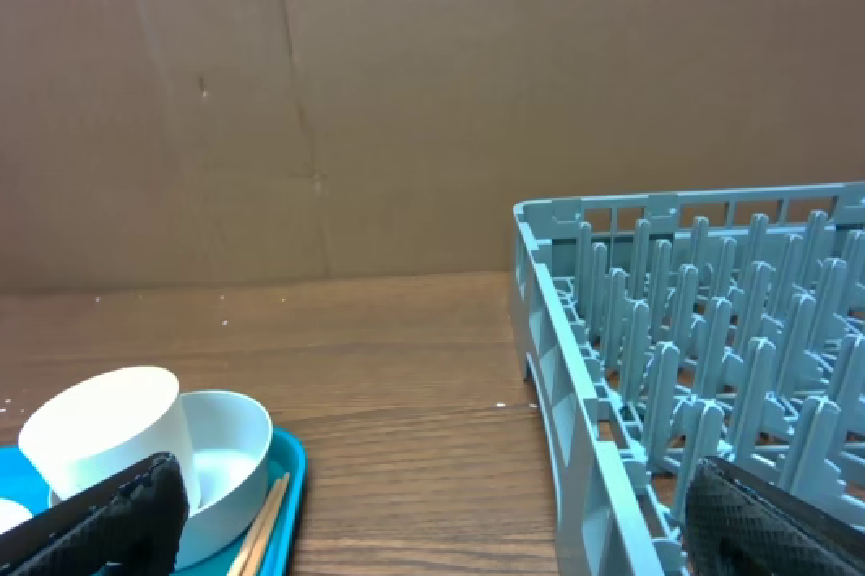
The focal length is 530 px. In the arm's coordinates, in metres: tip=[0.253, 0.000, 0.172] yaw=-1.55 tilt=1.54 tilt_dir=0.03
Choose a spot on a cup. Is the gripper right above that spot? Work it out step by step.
Cup: at (111, 421)
Spot straight below the gripper: below the image
Offset right in the image ~ -0.175 m
Offset up in the image ~ 0.141 m
Image right, in the arm's axes = (cos(yaw), sin(yaw)) = (cos(-1.55), sin(-1.55)) = (0.021, -1.000)
Image up, in the arm's axes = (-sin(yaw), cos(yaw)) = (1.000, 0.021)
Move = offset right * image right + offset up * image up = -0.175 * (0.021, -1.000) + 0.141 * (1.000, 0.021) = (0.137, 0.178) m
Goal = tip + move = (0.253, 0.000) + (0.137, 0.178) = (0.390, 0.178) m
Length of the move = sqrt(0.137**2 + 0.178**2) = 0.225 m
Lined up (within 0.02 m)? 0.225 >= 0.02, so no
